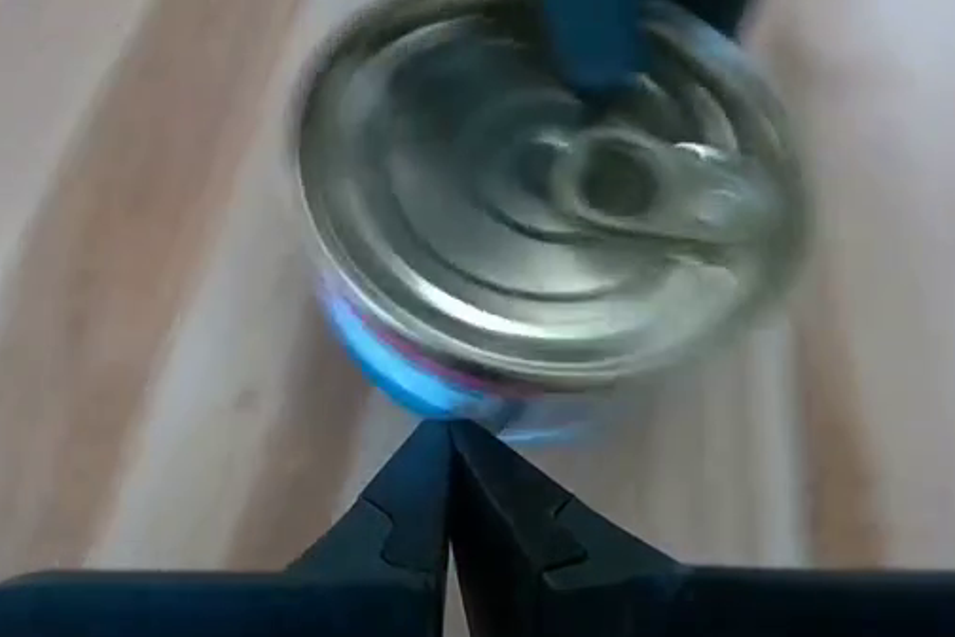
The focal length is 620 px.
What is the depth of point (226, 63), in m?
0.168
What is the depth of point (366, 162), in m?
0.101
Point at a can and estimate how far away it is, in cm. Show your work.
Position in the image: (554, 239)
Endpoints: (310, 225), (806, 203)
Span in the image = sqrt((806 - 310)^2 + (225 - 203)^2) = 496 px
True span: about 8.2 cm
Distance from the camera = focal length * true span / span in the image = 620 * 8.2 / 496 = 10.2 cm
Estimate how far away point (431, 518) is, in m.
0.068
